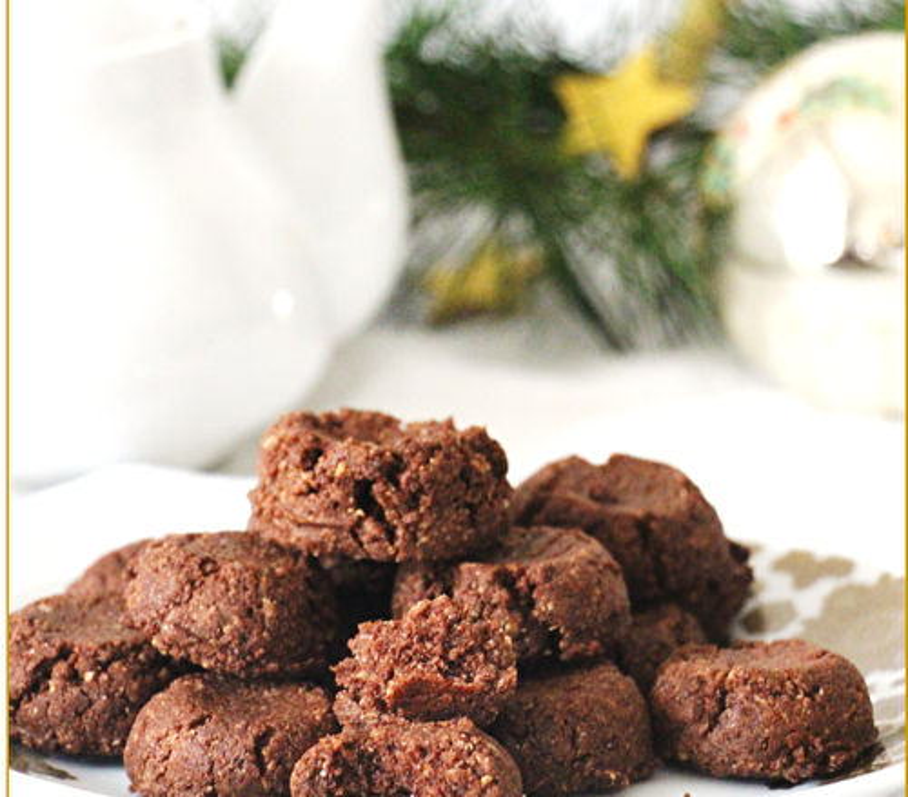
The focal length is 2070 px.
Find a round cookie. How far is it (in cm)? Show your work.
Pixel: (380, 487)
Opposite edges: (258, 476), (509, 496)
Apparent size = sqrt((509 - 258)**2 + (496 - 476)**2) = 252 px
Real size ~ 4.5 cm
Distance = focal length * real size / apparent size = 2070 * 4.5 / 252 = 37.0 cm
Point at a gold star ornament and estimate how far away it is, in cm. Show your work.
Pixel: (621, 109)
Opposite edges: (565, 131), (689, 86)
Apparent size = sqrt((689 - 565)**2 + (131 - 86)**2) = 132 px
Real size ~ 3.6 cm
Distance = focal length * real size / apparent size = 2070 * 3.6 / 132 = 56.5 cm
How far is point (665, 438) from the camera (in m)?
0.528
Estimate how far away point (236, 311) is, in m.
0.480
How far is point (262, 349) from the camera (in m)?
0.486
